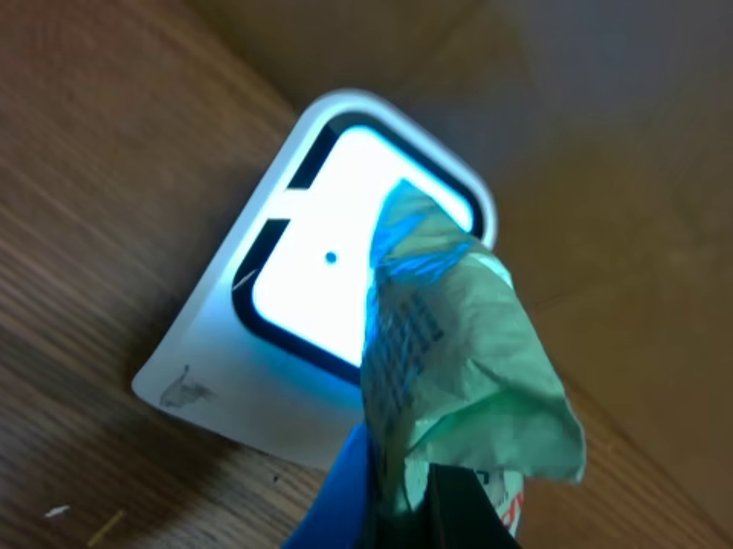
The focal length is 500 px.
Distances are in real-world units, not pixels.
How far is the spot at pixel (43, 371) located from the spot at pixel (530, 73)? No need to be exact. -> 22 cm.
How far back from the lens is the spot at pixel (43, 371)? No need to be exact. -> 18 cm.
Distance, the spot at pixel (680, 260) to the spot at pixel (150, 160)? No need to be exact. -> 24 cm.
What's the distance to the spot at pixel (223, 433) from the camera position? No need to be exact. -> 19 cm.
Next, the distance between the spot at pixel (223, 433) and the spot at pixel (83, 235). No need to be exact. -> 10 cm.
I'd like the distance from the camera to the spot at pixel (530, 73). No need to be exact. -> 20 cm.
